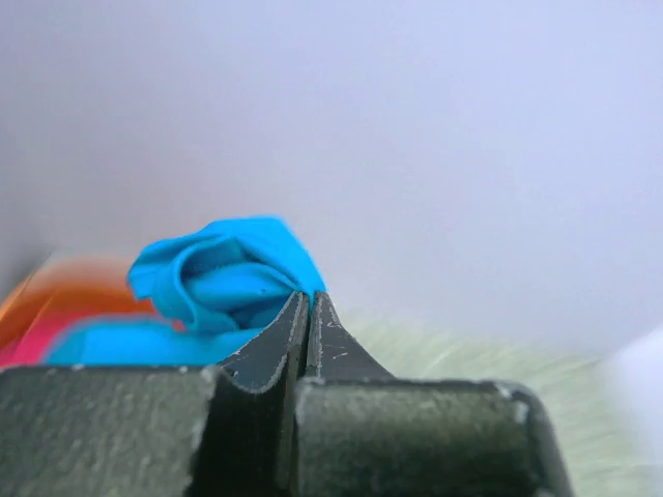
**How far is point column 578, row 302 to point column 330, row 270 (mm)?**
About 476 mm.

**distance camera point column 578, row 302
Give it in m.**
About 0.758 m.

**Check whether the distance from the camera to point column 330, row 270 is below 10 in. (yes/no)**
No.

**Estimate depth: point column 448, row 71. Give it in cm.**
About 43.1 cm.

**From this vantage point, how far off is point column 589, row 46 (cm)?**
About 41.0 cm.

